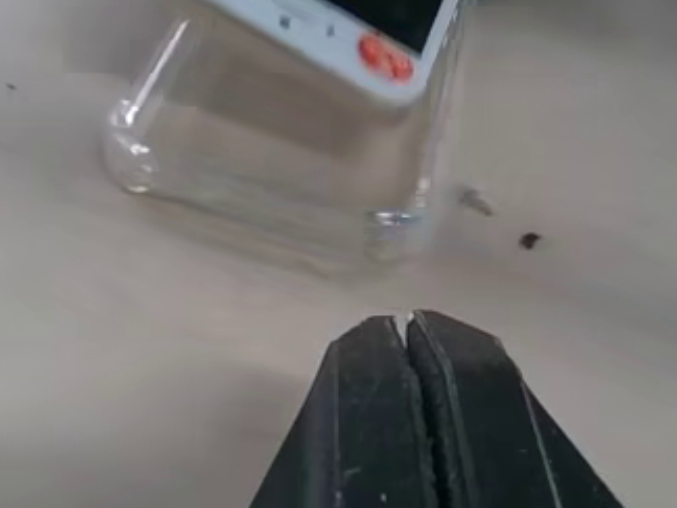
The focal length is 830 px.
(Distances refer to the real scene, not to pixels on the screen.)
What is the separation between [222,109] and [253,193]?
2.0cm

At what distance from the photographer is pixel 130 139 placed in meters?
0.14

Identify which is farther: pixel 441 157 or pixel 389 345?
pixel 441 157

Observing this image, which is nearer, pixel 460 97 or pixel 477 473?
pixel 477 473

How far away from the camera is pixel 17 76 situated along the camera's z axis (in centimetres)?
14.9

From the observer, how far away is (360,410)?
0.07 metres

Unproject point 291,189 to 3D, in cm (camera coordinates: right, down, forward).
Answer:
(-0.8, -1.1, 14.7)

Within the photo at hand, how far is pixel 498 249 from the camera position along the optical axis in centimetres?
15.0

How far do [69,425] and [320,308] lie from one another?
4.5 cm

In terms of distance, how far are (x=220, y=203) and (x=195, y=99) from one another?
2.4cm

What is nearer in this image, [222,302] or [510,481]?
[510,481]

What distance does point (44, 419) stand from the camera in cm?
10.7

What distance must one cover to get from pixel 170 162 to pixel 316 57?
0.101 ft

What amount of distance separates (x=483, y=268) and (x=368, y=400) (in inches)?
3.14

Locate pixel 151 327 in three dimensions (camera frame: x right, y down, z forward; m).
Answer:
(-0.028, 0.011, 0.124)

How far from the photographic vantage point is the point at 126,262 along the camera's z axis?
5.16 inches

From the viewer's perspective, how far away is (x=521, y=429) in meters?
0.07

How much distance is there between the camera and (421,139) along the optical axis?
0.16 metres

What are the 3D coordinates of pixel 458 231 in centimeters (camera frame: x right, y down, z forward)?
(2.2, -0.4, 15.1)

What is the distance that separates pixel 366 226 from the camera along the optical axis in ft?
0.48

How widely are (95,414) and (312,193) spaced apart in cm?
5.7
